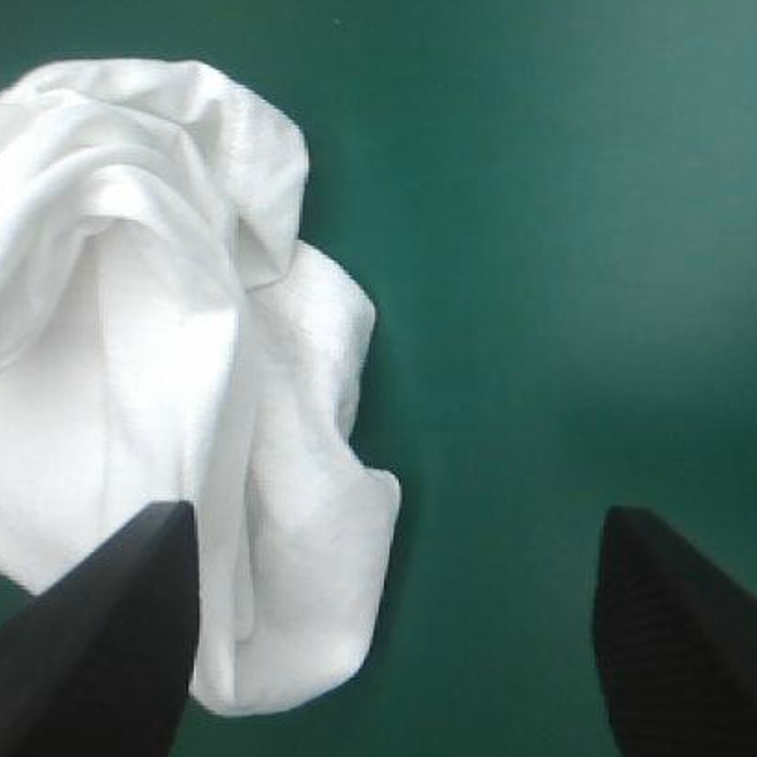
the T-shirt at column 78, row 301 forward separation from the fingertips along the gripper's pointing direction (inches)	3.2
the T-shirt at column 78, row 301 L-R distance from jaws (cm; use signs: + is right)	-6.8
